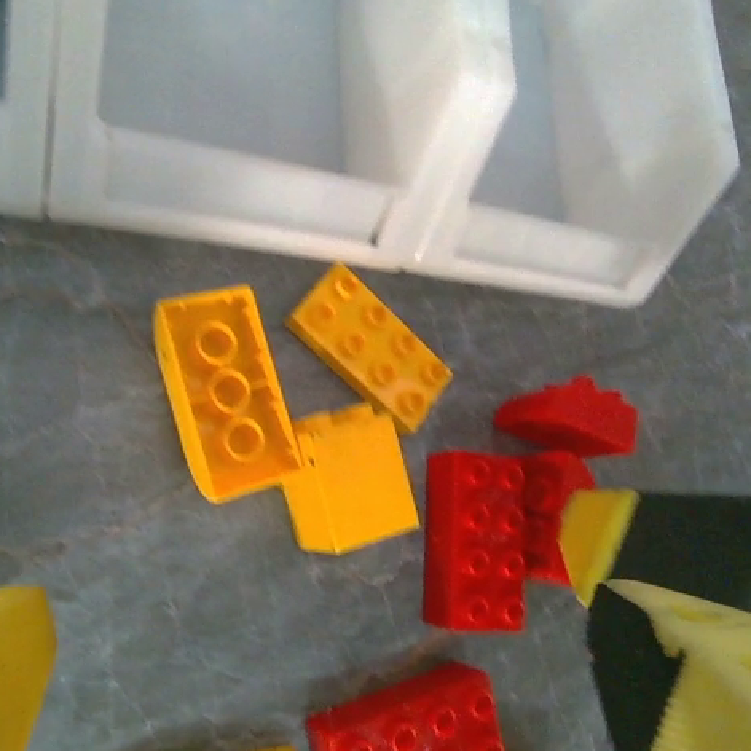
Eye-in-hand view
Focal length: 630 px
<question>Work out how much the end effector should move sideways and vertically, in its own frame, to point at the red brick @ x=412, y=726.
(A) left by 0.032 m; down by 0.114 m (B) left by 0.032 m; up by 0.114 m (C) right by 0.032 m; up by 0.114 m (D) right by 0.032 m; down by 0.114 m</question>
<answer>D</answer>
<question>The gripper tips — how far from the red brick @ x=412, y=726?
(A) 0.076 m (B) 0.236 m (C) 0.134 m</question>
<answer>C</answer>
